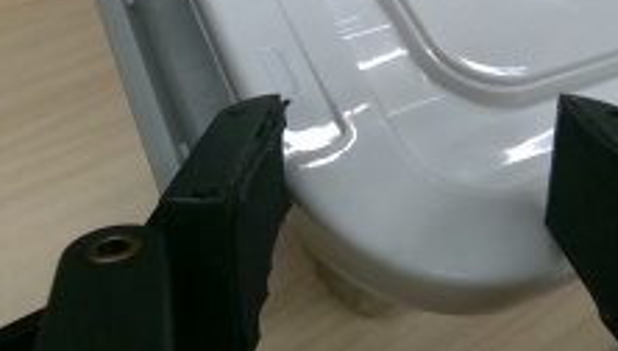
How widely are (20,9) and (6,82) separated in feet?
0.130

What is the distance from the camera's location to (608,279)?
0.084m

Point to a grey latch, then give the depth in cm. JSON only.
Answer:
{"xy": [154, 43], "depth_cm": 16.6}

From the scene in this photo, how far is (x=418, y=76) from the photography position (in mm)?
148

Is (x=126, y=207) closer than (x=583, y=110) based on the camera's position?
No

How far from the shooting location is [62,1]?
0.288m

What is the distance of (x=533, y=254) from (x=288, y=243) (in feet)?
0.485

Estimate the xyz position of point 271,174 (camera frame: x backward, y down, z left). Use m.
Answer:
(-0.094, 0.000, 0.005)

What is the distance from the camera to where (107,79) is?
271 mm

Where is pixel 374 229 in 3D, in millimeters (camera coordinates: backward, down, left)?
(-106, 9, -12)

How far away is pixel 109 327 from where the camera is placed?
0.062m

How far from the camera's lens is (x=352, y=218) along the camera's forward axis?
0.353ft

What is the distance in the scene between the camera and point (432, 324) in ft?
0.763

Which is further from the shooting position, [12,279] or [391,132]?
[12,279]

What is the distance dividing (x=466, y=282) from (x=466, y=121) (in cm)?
5.2

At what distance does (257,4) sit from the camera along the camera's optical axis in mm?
143

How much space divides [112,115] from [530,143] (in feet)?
0.609

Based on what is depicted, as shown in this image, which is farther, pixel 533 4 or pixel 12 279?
pixel 12 279
